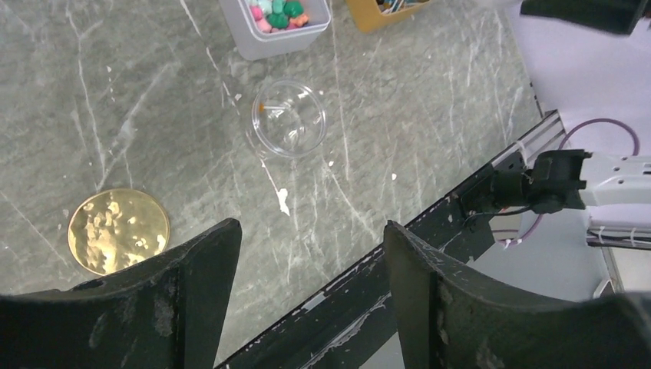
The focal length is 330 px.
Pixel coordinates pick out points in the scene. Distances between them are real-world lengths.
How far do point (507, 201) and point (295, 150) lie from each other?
1.234ft

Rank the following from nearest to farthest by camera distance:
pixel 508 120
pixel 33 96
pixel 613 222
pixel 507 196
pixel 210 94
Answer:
pixel 33 96 < pixel 210 94 < pixel 507 196 < pixel 508 120 < pixel 613 222

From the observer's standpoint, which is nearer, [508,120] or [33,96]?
[33,96]

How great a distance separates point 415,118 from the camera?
51.8cm

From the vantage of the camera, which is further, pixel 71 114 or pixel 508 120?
pixel 508 120

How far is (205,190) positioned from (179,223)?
0.04 meters

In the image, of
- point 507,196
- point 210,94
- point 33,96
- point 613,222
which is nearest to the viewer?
point 33,96

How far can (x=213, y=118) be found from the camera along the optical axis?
1.215ft

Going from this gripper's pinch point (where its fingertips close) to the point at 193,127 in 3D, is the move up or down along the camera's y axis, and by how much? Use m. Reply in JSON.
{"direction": "up", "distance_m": 0.081}

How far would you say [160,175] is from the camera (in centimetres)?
34.0

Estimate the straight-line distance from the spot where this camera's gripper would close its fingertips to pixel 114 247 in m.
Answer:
0.25

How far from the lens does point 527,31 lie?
686mm

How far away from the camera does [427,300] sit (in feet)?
0.29

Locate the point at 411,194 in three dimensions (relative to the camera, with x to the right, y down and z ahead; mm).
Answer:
(132, 13, 503)

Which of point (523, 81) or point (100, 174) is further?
point (523, 81)

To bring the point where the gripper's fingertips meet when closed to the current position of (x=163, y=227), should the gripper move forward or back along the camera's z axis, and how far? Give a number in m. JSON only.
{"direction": "forward", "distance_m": 0.186}

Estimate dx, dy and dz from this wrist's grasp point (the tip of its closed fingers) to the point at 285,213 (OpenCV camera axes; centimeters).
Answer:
(-4.1, 1.5, 25.5)

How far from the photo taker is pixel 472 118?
0.58 meters

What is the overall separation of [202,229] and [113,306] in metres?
0.31

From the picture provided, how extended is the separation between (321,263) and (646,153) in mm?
682

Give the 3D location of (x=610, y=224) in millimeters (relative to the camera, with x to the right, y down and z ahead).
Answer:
(644, 84, 738)

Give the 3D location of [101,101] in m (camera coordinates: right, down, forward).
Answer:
(-0.217, -0.083, 0.320)

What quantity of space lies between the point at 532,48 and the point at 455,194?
0.42 meters

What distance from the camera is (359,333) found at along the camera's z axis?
436mm

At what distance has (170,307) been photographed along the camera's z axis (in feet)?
0.27

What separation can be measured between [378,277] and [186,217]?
26.4 cm

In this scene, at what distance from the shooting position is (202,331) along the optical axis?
104mm
